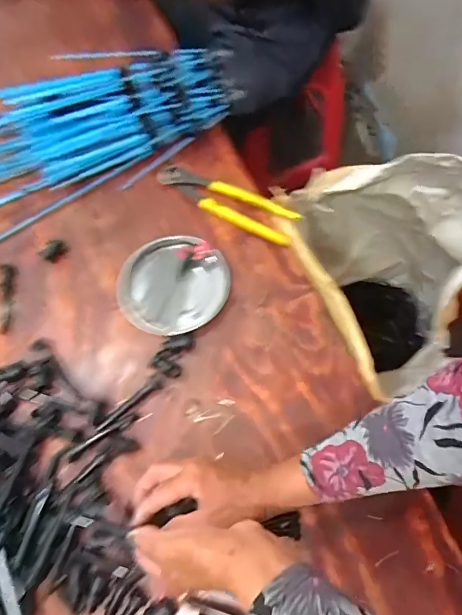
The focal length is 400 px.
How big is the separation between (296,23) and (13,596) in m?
1.02

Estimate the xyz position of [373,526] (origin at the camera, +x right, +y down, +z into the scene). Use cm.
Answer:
(16.2, 24.9, 42.1)

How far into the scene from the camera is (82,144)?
2.015ft

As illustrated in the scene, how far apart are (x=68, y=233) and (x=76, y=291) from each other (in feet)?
0.29

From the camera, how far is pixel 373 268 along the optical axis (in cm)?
91.6

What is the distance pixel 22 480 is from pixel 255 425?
0.28 meters

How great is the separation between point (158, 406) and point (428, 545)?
35.3cm

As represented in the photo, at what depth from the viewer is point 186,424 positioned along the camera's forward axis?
48.7 centimetres

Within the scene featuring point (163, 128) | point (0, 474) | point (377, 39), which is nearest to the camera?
point (0, 474)

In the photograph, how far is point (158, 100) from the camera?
0.61m

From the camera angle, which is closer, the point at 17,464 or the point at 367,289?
the point at 17,464

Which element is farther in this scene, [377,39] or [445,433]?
[377,39]

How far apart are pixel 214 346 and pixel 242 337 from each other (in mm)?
38

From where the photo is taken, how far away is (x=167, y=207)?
0.59m

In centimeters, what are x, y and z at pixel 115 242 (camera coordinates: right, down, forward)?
(-15.6, -8.7, 58.9)

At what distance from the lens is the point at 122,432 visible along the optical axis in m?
0.49

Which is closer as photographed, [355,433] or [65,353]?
[355,433]

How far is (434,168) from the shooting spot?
598mm

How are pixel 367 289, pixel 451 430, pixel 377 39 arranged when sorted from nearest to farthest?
pixel 451 430 → pixel 367 289 → pixel 377 39

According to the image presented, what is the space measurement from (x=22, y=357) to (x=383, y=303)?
2.713ft

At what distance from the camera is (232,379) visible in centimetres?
50.0

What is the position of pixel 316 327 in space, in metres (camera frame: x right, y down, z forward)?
(0.113, 0.028, 0.514)

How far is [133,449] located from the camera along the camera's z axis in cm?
48.1
